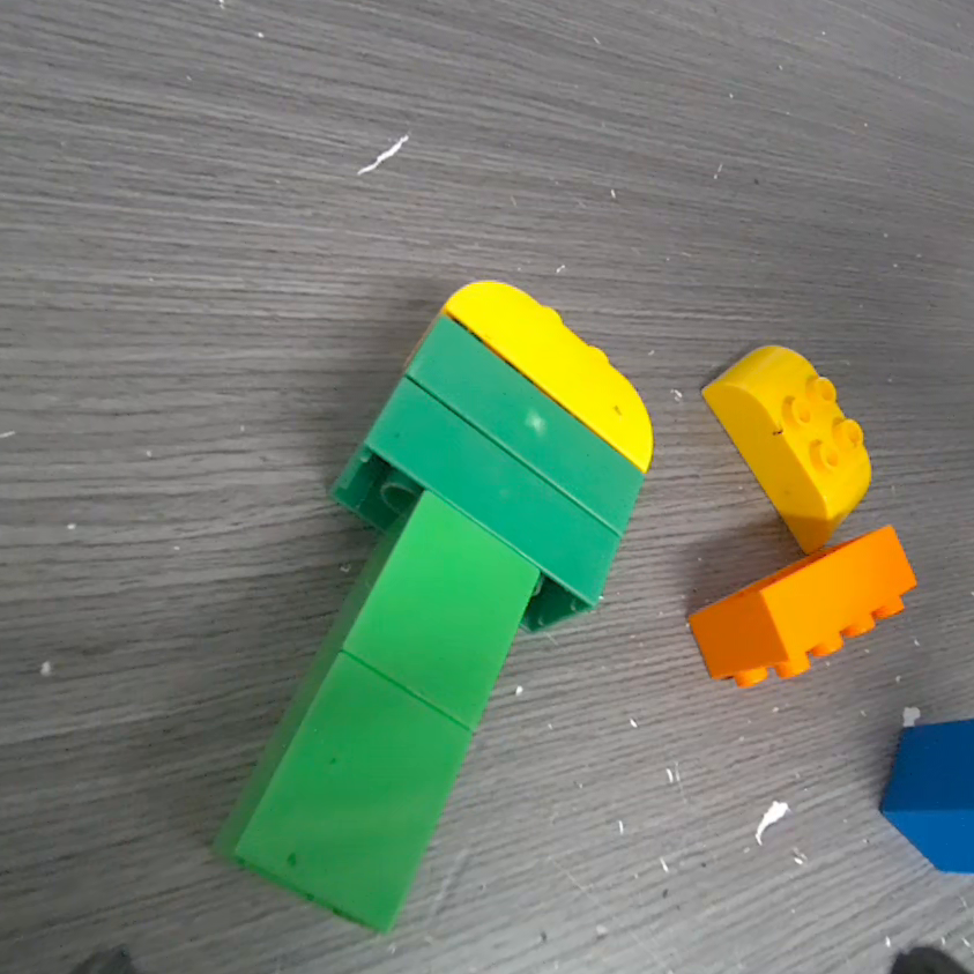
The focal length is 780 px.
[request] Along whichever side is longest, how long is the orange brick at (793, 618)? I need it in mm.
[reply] 67 mm
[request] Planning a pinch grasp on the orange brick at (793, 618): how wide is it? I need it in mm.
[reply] 24 mm
